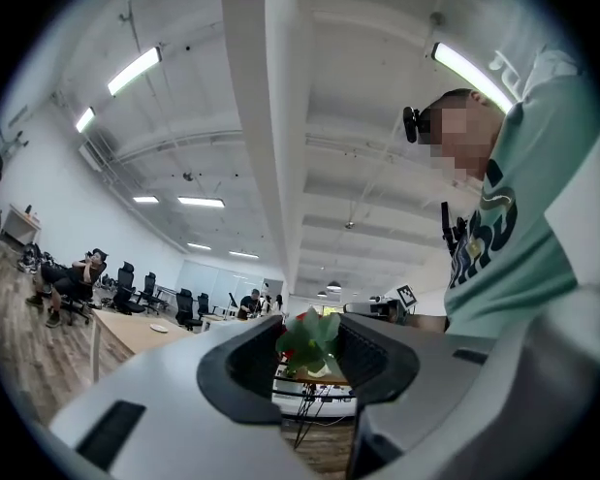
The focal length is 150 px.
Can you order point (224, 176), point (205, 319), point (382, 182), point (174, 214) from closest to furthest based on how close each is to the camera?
point (205, 319), point (382, 182), point (224, 176), point (174, 214)

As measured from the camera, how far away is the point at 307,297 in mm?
7062

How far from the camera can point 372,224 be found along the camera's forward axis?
4.040 m

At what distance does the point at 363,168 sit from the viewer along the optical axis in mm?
2453

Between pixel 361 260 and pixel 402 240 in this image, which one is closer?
pixel 402 240

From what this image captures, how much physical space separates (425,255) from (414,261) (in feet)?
2.030

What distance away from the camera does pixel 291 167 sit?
1.597m

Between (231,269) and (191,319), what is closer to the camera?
(191,319)

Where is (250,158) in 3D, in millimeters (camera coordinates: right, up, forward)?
(-389, 640, 1037)

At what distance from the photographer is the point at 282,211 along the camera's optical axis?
1.642 m

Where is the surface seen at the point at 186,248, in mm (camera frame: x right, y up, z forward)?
(-5445, -405, 6048)

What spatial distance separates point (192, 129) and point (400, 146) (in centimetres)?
338.0

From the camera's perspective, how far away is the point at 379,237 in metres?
4.181

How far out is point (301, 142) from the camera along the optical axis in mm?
1813

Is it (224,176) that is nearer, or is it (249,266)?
(224,176)

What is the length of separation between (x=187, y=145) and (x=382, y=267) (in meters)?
7.720

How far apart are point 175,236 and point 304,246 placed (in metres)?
5.655

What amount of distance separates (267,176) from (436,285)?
22.982 ft

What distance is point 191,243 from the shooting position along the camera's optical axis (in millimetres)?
5518

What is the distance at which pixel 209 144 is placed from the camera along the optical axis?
83.19 inches

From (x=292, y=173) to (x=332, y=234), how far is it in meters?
3.344

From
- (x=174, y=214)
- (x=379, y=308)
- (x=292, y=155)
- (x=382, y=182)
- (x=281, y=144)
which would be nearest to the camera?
(x=379, y=308)

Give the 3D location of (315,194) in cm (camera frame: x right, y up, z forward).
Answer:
(32.6, 96.5, 300.6)
